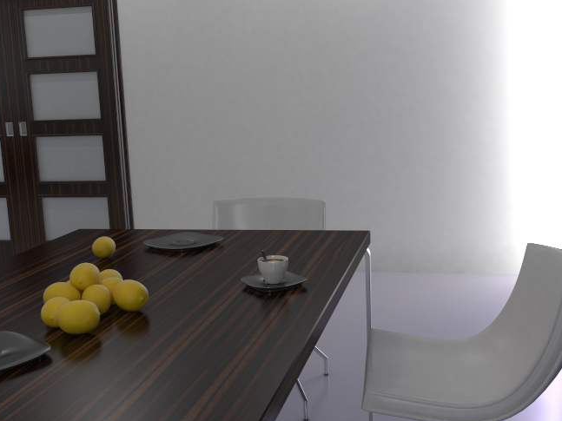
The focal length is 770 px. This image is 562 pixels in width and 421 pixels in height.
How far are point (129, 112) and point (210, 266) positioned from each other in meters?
3.37

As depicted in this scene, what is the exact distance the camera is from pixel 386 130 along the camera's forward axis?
16.6 feet

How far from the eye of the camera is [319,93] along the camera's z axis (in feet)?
16.8

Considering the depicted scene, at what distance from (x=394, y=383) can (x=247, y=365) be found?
79 cm

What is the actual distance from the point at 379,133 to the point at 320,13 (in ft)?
2.84

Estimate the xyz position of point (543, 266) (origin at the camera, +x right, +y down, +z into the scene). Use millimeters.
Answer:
(767, 165, 2248)

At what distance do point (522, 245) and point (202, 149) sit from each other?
2.24 m

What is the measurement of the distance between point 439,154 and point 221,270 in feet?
10.1

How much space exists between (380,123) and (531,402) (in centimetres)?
330

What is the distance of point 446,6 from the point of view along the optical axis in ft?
15.9

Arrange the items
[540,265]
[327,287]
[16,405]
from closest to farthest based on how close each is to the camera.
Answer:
[16,405] < [327,287] < [540,265]

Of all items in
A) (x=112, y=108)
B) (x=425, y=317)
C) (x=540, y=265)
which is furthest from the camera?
(x=112, y=108)

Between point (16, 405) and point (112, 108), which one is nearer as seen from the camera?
point (16, 405)

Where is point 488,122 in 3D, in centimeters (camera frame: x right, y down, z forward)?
(132, -56, 490)

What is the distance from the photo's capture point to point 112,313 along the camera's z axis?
6.07ft

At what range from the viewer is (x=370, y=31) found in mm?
4969

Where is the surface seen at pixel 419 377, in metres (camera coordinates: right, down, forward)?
(0.40, 0.48, 2.21)

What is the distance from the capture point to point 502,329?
2.35 m

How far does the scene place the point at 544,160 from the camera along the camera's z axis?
487 cm

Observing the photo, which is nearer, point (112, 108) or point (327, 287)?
point (327, 287)

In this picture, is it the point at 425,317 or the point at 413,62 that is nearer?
the point at 425,317

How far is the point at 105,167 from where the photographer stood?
5.57 meters

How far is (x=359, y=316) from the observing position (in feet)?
14.1
